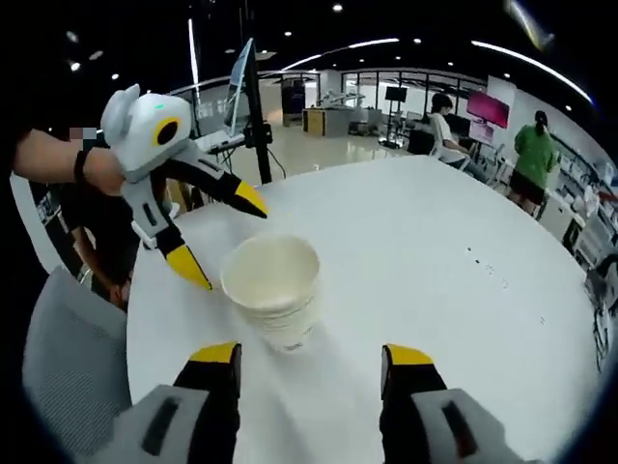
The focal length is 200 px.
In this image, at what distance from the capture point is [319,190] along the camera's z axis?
0.50m

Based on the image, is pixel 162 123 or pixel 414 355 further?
pixel 162 123

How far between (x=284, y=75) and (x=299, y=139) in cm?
280.8

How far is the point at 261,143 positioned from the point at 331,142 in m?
3.88

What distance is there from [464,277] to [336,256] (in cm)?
23.0

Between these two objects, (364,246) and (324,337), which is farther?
(364,246)

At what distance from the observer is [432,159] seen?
81.0 cm

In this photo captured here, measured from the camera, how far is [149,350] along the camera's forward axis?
191 mm

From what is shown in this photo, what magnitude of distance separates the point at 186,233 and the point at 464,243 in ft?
1.97

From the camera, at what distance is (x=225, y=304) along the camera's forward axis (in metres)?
0.26

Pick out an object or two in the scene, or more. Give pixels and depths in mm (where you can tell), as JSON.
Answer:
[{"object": "grey mesh chair", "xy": [68, 377]}, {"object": "round white table", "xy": [435, 251], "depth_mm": 321}]

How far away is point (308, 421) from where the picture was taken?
14.6 centimetres

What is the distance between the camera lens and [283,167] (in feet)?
8.94

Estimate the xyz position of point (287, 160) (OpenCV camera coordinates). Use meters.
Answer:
(-0.358, -1.386, 2.984)

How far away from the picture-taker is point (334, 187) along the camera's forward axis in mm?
518

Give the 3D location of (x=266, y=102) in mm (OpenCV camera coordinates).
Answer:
(-1374, -4561, 5060)

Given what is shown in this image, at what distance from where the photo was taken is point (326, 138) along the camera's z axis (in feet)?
13.66

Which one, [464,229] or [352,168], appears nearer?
[464,229]
